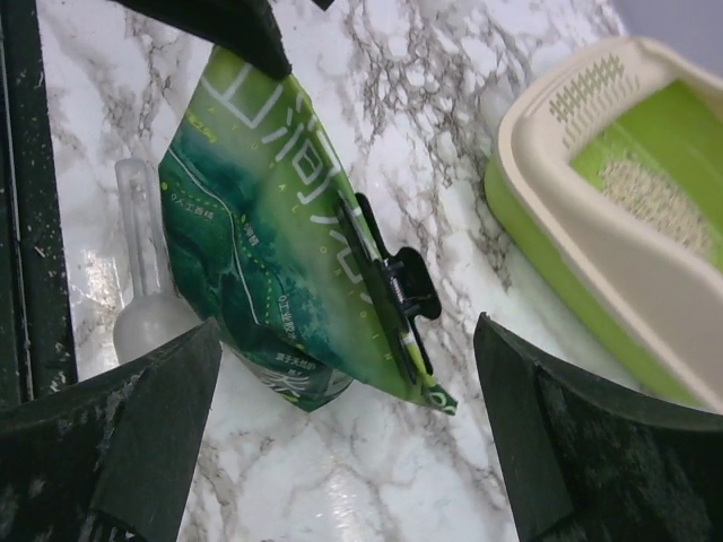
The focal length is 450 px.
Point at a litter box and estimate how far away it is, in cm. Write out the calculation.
Pixel: (626, 102)
Endpoints: (603, 41), (603, 343)
Apparent size = 343 - 41 = 302 px
Real size ≈ 30.7 cm
Distance = focal length × real size / apparent size = 450 × 30.7 / 302 = 45.7 cm
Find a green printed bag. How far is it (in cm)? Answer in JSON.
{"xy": [254, 181], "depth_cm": 23.6}
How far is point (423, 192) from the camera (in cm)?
44.9
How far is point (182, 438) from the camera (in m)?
0.12
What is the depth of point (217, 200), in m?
0.25
